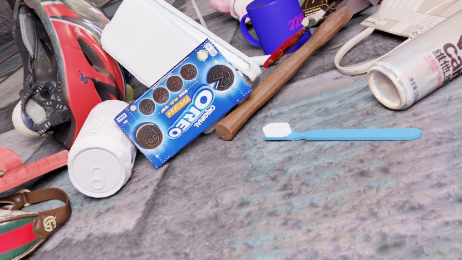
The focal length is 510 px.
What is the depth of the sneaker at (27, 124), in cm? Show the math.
Edges: (11, 118), (133, 98)
True size across the line of sight ≈ 22.5 cm
Size in pixels = √((133 − 11)² + (118 − 98)²) = 124 px
Distance = focal length × true size / size in pixels = 510 × 22.5 / 124 = 92.5 cm
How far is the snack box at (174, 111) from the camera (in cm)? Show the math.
Edges: (137, 147), (233, 65)
True size across the line of sight ≈ 15.1 cm
Size in pixels = √((233 − 137)² + (147 − 65)²) = 126 px
Distance = focal length × true size / size in pixels = 510 × 15.1 / 126 = 61.1 cm
